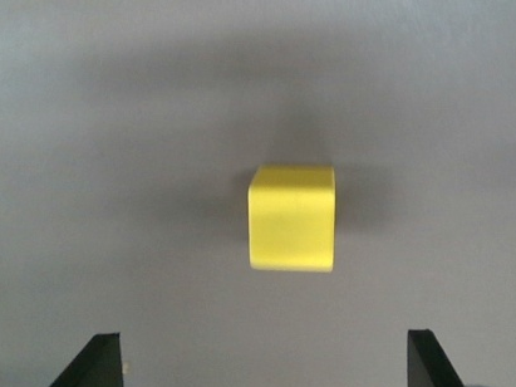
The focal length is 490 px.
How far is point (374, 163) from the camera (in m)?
0.317
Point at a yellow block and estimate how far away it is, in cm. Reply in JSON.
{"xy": [291, 199], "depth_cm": 27.7}
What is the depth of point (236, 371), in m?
0.367
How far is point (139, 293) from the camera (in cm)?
35.6
